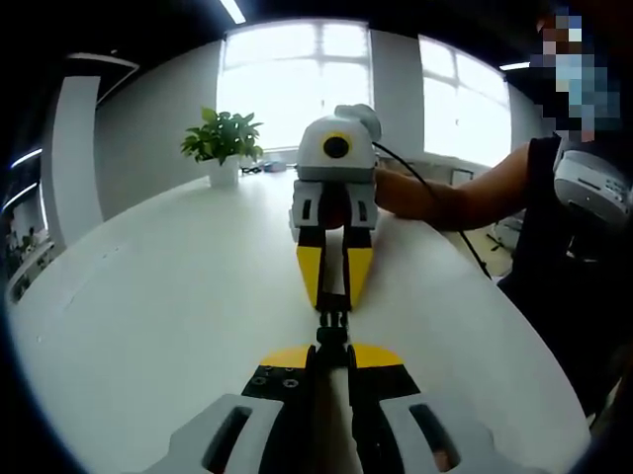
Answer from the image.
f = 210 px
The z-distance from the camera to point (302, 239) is 17.6 centimeters.
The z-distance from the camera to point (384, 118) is 190.2 centimeters.
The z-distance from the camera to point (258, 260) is 23.7 centimeters.
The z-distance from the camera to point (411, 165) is 209.7 centimeters.
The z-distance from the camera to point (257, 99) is 177.7 centimeters.
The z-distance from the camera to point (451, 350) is 11.8 centimeters.
